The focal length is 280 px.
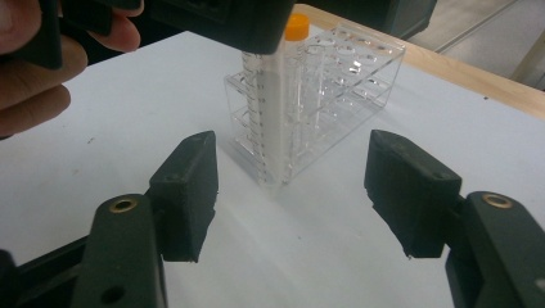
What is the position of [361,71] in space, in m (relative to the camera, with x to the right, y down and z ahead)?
(0.078, -0.072, 0.242)

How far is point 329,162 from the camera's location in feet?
0.866

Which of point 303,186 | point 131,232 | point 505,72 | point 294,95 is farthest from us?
point 505,72

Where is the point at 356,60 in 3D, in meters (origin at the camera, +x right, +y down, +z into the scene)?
(0.077, -0.085, 0.253)

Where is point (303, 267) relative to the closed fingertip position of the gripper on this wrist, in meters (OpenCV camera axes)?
(0.014, 0.075, 0.087)

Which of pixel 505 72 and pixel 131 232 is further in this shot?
pixel 505 72

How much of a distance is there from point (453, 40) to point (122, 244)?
7.595 feet

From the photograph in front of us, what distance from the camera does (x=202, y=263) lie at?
0.202 metres

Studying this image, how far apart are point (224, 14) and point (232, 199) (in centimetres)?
17.8

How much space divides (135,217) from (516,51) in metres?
2.389

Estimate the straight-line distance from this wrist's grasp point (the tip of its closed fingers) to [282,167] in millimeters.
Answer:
125

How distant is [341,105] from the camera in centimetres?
29.1

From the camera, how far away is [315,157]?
10.29 inches

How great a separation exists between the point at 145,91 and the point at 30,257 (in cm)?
20.6

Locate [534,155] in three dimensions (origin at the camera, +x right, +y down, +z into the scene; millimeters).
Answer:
(249, 2, 264)

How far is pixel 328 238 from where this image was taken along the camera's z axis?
214mm

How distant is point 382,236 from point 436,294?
4.9 centimetres

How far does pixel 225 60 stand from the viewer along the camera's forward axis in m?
0.389

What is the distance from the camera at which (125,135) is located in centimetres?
29.1

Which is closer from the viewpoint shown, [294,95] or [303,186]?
[294,95]

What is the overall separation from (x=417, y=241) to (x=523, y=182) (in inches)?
9.58

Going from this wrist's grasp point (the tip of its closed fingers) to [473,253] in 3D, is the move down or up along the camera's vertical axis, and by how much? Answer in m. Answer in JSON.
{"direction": "down", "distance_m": 0.017}

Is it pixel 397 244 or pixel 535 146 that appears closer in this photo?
pixel 397 244

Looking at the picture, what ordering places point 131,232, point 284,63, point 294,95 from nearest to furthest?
point 131,232 < point 284,63 < point 294,95

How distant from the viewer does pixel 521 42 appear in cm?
182.7

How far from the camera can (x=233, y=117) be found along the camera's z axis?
266mm

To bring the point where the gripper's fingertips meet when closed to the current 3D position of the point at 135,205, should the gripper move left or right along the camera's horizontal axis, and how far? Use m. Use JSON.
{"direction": "left", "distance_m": 0.043}
